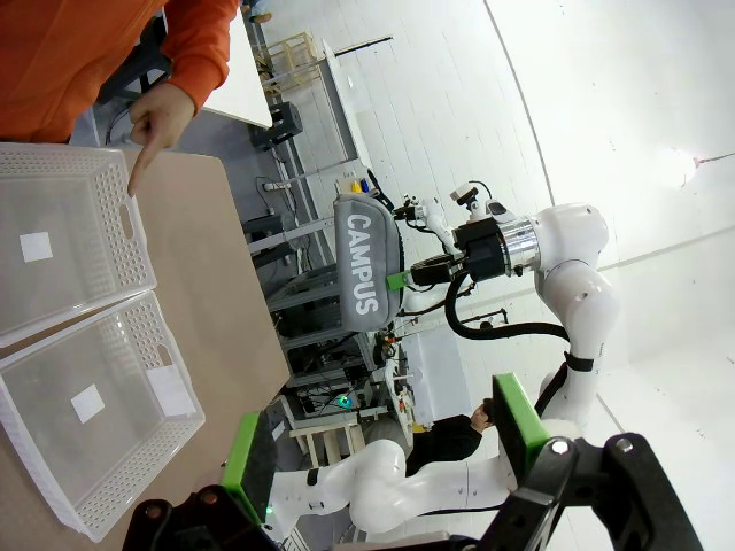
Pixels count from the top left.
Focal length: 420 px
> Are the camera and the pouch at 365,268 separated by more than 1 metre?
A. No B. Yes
A
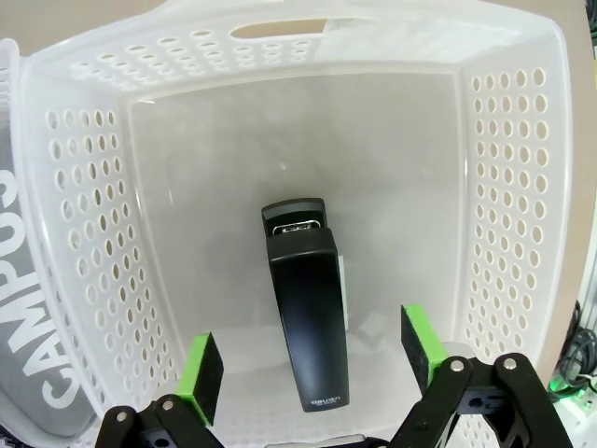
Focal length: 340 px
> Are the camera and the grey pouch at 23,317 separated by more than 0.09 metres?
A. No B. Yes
B
